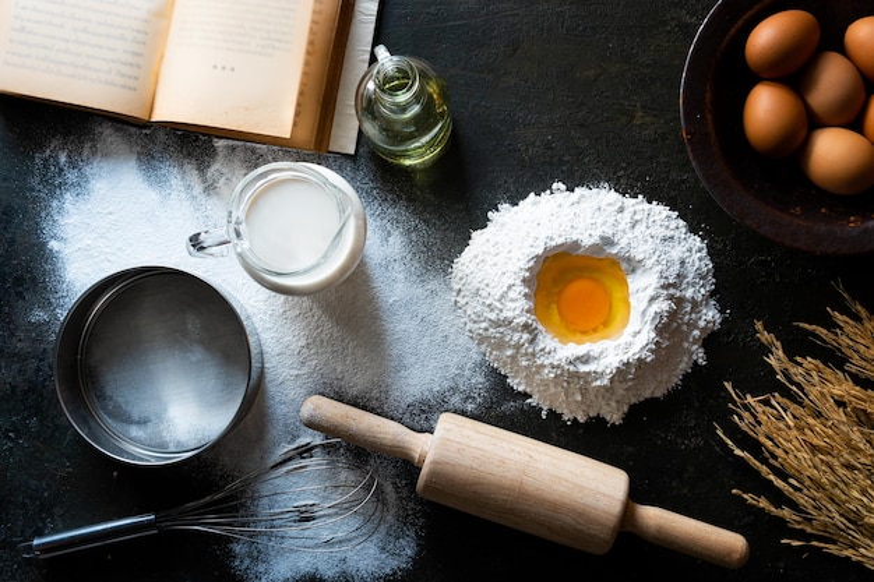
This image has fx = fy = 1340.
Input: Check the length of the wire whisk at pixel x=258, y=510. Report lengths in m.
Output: 0.288 m.
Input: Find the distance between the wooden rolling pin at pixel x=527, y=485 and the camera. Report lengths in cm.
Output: 97.6 cm.
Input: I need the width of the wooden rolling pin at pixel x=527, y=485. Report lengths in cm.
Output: 6.5 cm.
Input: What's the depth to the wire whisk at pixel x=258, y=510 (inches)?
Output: 41.9 in.
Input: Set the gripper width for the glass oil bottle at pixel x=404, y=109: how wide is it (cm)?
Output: 7.1 cm.
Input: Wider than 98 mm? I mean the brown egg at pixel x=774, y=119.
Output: No.
